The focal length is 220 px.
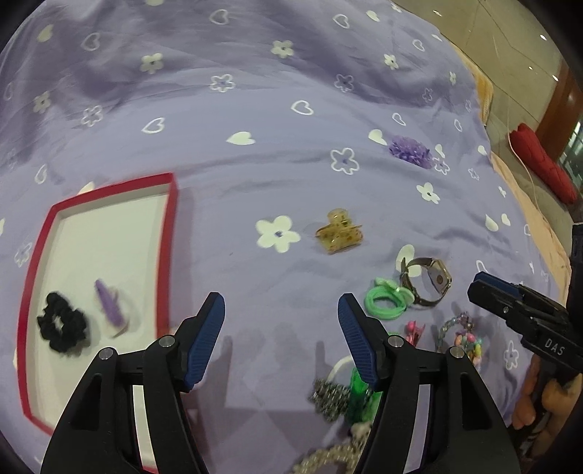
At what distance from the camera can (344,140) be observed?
31.8cm

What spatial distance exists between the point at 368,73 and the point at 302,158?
30.3 centimetres

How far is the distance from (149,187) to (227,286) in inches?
5.98

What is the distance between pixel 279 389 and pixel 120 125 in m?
0.41

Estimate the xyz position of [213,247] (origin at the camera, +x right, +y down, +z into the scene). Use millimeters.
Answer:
(-64, 6, 205)

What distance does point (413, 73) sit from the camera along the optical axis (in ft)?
1.17

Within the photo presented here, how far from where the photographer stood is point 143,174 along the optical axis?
0.24 meters

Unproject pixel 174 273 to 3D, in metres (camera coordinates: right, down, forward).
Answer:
(-0.097, 0.030, 0.187)

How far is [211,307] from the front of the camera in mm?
98

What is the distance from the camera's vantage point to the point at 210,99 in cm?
30.6

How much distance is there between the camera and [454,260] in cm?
22.4

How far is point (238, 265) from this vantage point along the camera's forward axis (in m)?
0.20

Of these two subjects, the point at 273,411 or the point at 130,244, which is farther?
the point at 130,244

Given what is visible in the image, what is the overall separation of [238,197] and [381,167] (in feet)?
0.68

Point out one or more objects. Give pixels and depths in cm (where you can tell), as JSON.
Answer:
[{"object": "red cushion", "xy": [543, 164]}, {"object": "lilac bedspread", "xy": [254, 109], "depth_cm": 31.4}]

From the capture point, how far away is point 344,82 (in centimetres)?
36.7

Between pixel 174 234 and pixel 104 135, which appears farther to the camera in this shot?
pixel 104 135

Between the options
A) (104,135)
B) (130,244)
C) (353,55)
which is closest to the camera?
(130,244)
